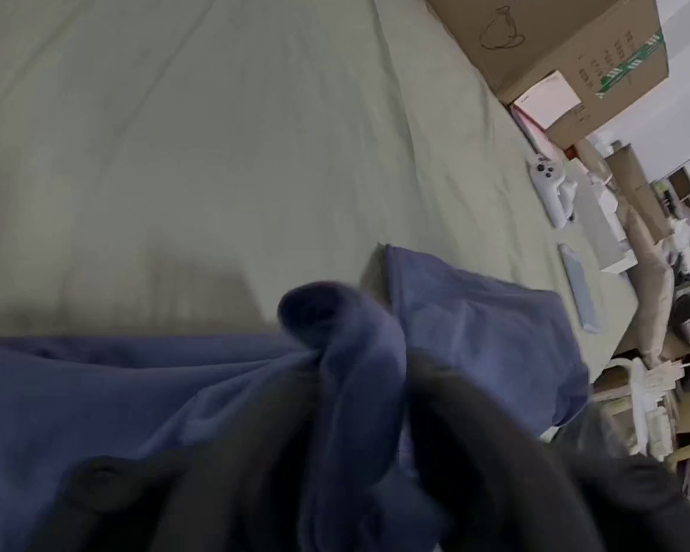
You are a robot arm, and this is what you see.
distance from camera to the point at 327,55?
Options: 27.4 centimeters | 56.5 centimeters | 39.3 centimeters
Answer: 27.4 centimeters
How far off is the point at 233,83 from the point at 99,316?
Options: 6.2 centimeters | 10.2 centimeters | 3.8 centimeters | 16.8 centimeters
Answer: 16.8 centimeters
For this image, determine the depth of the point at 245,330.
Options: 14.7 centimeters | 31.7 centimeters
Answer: 14.7 centimeters
